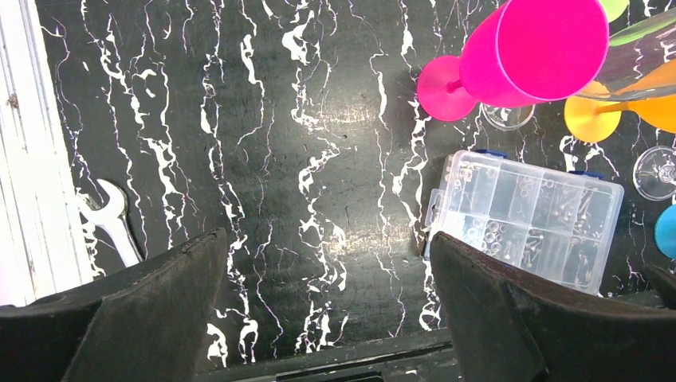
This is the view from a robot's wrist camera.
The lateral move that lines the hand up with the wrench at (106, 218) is 23.9 cm to the left.
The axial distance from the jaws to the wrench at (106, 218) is 13.2 cm.
